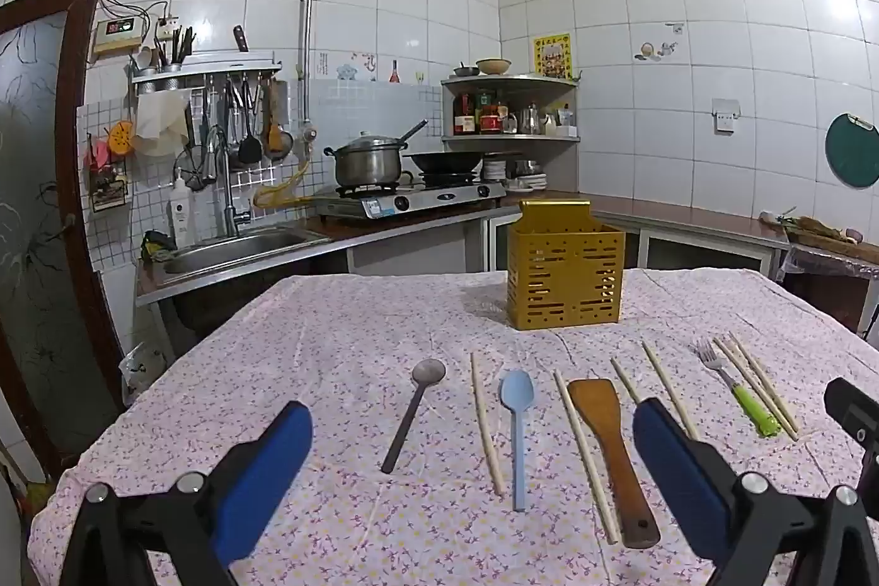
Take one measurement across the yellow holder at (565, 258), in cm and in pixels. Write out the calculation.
Actual size ≈ 18.3 cm
Opposite edges: (565, 326), (567, 200)
Size in pixels = √((567 - 565)² + (326 - 200)²) = 126 px
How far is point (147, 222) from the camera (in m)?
1.01
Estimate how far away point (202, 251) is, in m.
1.02
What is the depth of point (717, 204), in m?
1.59
